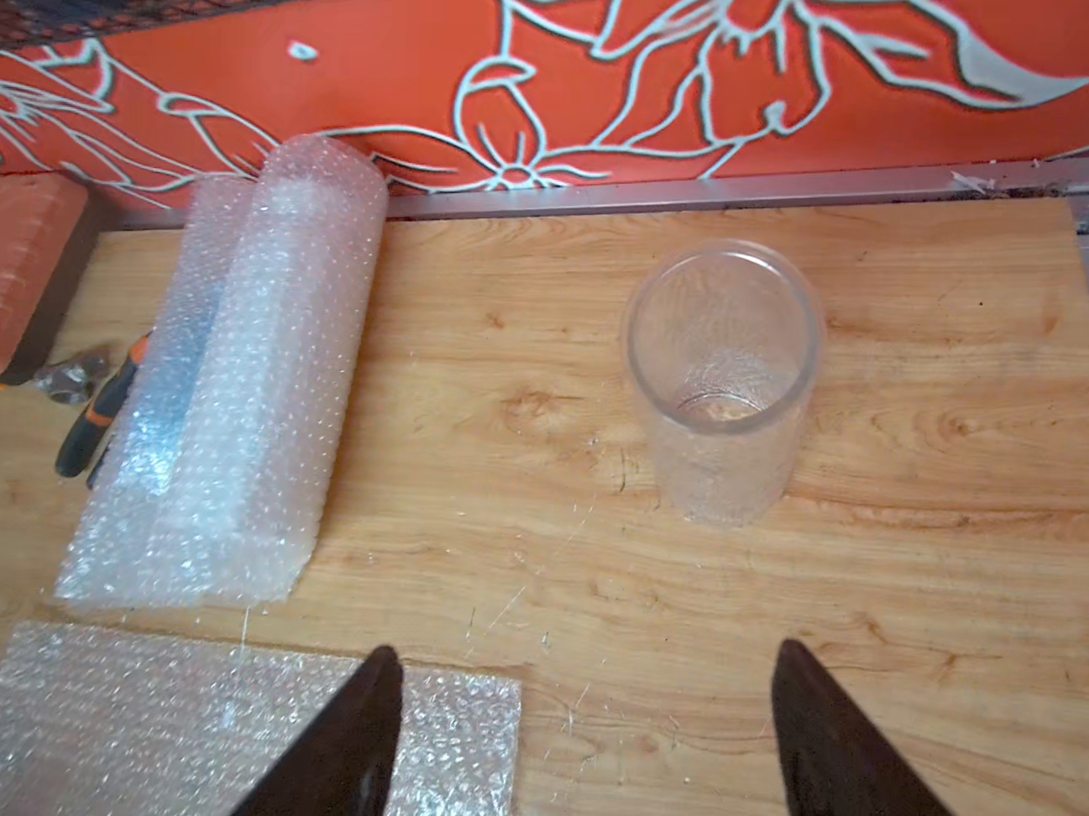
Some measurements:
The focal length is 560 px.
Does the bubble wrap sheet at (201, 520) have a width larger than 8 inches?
No.
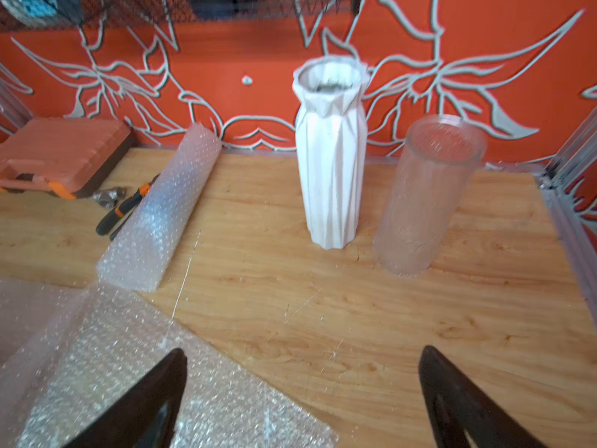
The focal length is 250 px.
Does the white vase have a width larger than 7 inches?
No.
